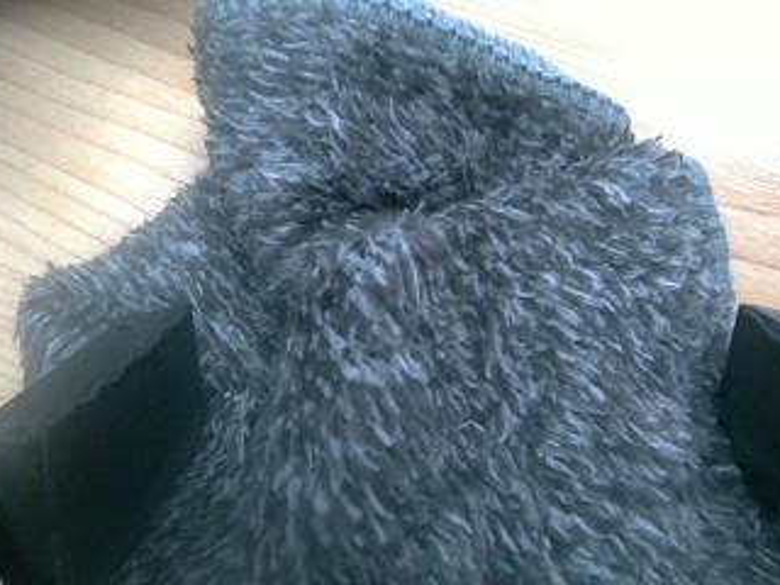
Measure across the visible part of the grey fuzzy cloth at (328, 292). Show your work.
Actual span ≈ 12.4 cm
Edge pixels: (28, 292), (732, 292)
Apparent span = 732 - 28 = 704 px
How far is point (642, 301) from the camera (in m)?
0.089
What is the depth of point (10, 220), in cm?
12.1
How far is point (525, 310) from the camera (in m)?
0.086
